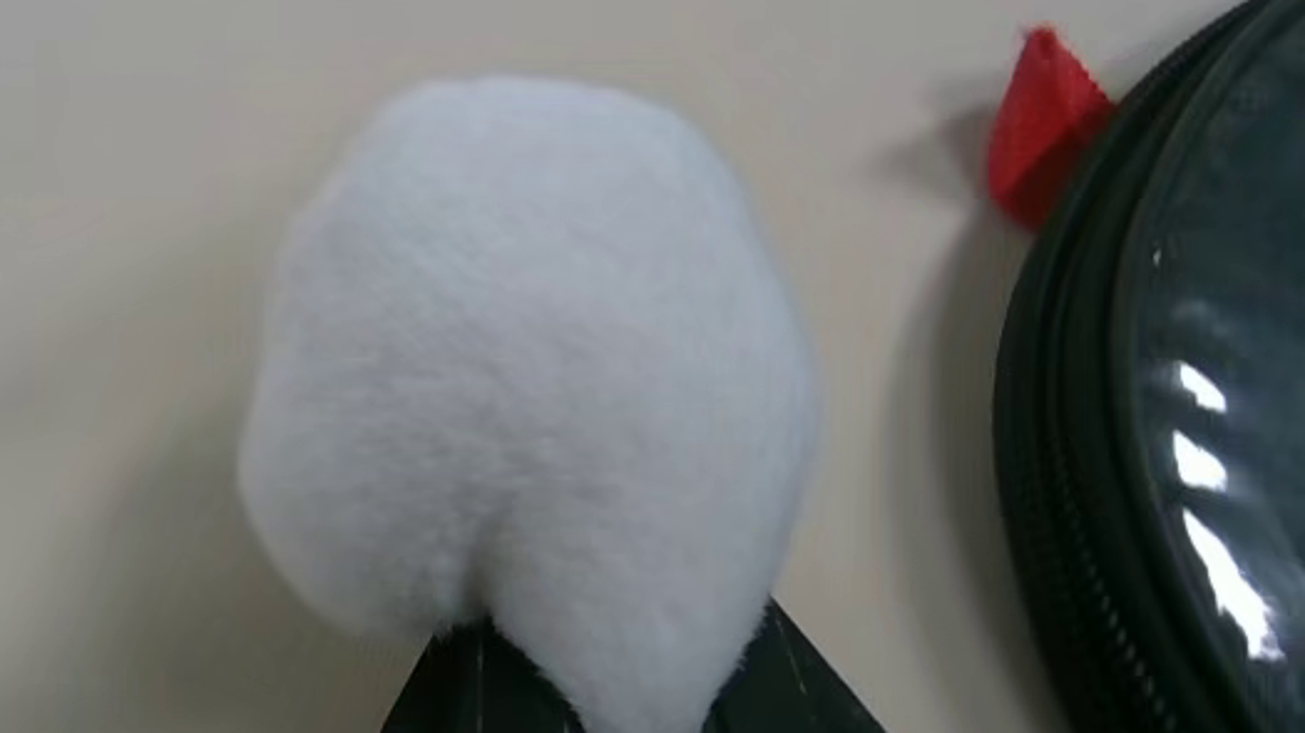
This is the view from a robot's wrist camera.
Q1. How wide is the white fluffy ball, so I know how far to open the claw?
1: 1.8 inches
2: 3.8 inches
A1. 1

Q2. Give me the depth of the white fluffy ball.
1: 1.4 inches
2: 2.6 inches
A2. 2

